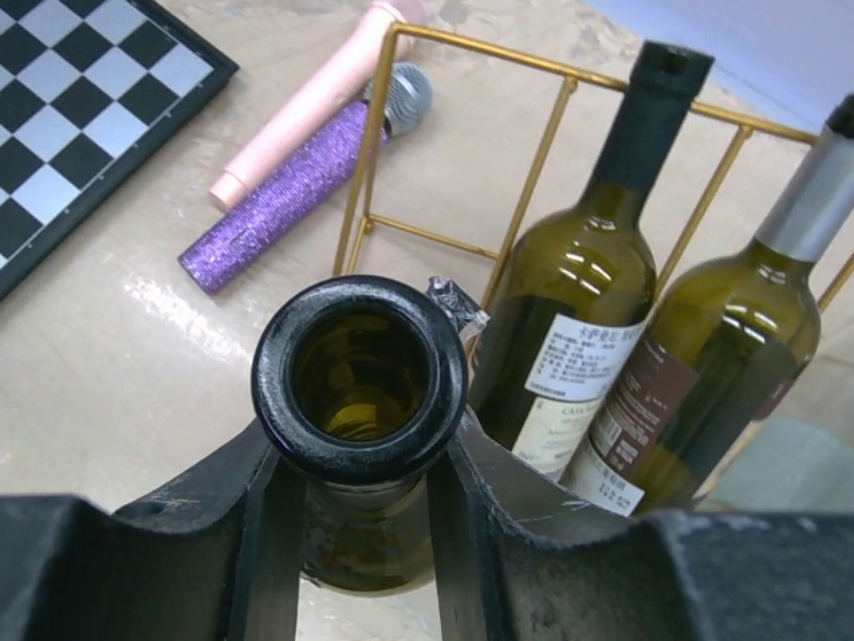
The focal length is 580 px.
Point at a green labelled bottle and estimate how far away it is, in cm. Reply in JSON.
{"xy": [731, 338], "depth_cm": 27.9}
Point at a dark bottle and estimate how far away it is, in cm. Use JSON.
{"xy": [359, 374], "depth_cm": 10.9}
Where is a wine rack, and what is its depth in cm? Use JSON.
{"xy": [747, 126], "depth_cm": 26.5}
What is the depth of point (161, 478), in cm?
40.6
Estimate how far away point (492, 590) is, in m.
0.069
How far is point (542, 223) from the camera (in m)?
0.291
